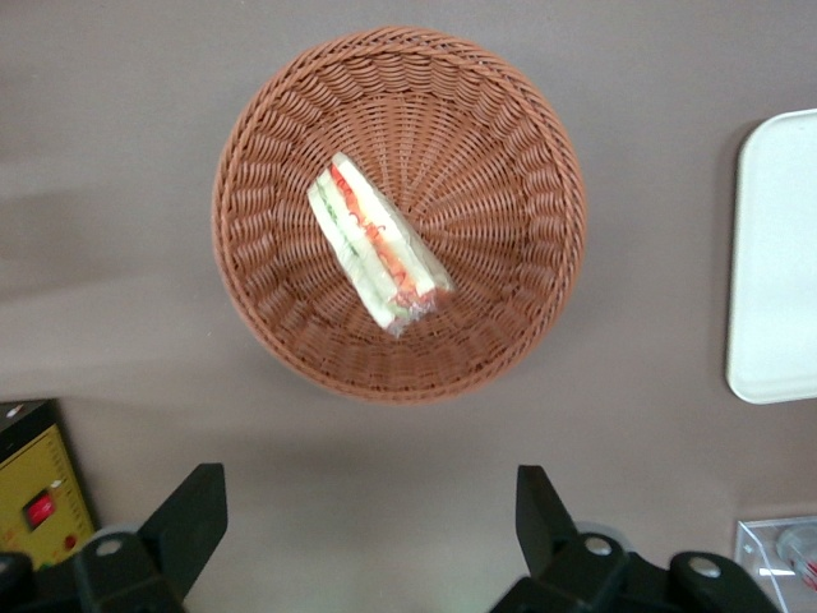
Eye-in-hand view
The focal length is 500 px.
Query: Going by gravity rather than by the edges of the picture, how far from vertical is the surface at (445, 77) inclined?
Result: 24°
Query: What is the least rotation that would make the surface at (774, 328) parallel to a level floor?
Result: 0°
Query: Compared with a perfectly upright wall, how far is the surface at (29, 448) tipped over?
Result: 2°
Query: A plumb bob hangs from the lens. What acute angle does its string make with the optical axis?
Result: 17°
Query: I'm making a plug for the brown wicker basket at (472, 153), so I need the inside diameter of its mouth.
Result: 272 millimetres
